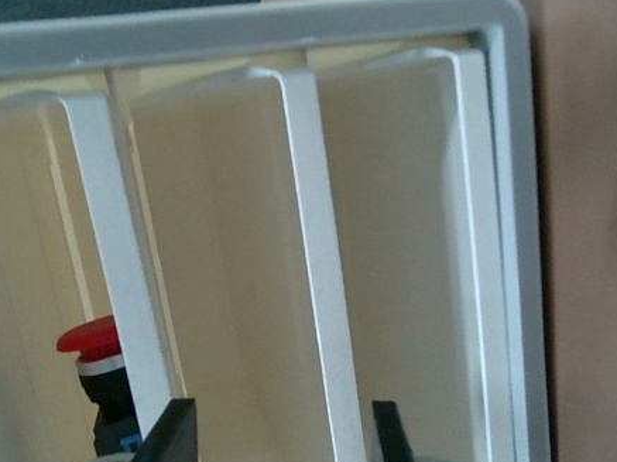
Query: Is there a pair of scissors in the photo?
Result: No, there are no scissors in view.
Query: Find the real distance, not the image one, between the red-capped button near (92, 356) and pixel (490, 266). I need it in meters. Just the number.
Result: 0.164
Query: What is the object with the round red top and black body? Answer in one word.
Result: Button
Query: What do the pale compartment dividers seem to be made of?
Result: They seem to be made of plastic.
